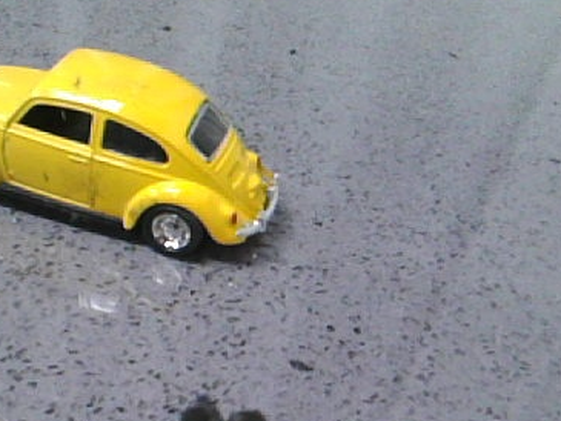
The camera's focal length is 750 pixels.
Operator: Is it the case that the surface at (317, 148) lies farther from the camera than the surface at (381, 96)? Yes or no?
Robot: no
Operator: Give me the depth of the surface at (401, 126). I need it in inches.
Robot: 12.4 in
Operator: Between the surface at (102, 238) and the surface at (53, 309), which is nearer the lens?
Robot: the surface at (53, 309)
Operator: How far does the surface at (392, 251) lie from the point of view of this shot, in inches?
Robot: 9.4 in
Operator: If I'm looking through this camera, how far away is the surface at (311, 289), in inches?
Robot: 8.4 in
Operator: Distance from the surface at (392, 251) to the surface at (401, 126), in inches?
Robot: 3.6 in
